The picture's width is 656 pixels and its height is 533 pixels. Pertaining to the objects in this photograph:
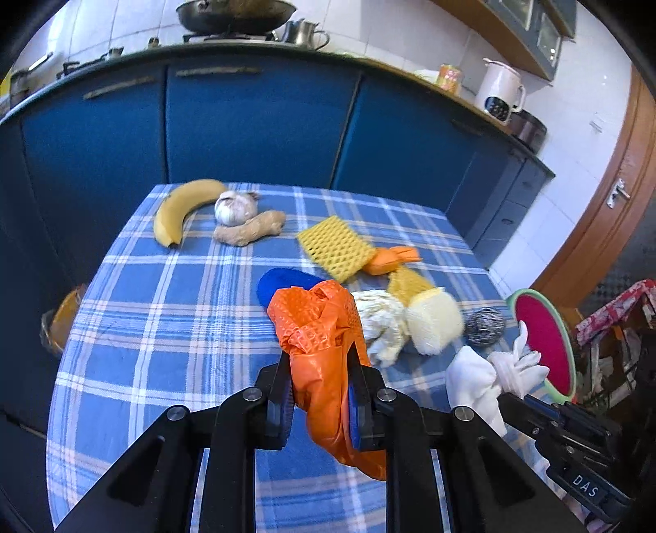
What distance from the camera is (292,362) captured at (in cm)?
9.1

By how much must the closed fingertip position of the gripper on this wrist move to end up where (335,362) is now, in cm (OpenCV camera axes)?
(0.5, -0.5, -4.2)

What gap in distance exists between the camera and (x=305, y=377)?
0.086 meters

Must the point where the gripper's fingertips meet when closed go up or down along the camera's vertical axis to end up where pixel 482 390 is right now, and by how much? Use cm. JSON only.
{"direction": "down", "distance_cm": 3.5}

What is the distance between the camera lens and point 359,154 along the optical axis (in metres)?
0.543

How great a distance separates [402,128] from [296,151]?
269mm

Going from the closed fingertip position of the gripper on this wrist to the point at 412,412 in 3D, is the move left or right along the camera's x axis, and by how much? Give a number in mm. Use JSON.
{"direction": "right", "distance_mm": 28}

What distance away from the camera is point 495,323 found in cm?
22.9

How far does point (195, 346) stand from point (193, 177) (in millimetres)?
407

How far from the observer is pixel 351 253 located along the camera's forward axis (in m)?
0.261

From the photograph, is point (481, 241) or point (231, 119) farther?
point (481, 241)

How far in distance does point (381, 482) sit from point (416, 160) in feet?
2.290

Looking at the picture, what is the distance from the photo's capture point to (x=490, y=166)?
70.0 centimetres

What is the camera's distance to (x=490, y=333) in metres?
0.225

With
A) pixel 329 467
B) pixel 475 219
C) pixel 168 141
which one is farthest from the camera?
pixel 475 219

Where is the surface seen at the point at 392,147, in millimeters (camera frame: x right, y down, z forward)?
(173, -330, 552)

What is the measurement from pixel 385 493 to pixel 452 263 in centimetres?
32.0

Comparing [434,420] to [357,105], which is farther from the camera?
[357,105]

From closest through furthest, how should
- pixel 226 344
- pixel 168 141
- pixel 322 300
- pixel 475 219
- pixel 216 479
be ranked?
1. pixel 216 479
2. pixel 322 300
3. pixel 226 344
4. pixel 168 141
5. pixel 475 219

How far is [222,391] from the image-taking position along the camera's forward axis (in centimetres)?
16.7

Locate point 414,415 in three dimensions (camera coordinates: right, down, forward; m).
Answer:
(0.028, 0.042, 0.066)

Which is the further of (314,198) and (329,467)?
(314,198)

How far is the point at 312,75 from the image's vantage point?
1.211 ft

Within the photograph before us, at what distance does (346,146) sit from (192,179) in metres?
0.347

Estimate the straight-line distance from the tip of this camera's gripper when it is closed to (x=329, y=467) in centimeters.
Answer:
9.9

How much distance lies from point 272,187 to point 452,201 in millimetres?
679

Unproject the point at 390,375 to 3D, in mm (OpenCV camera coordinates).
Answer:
(60, 84, 207)
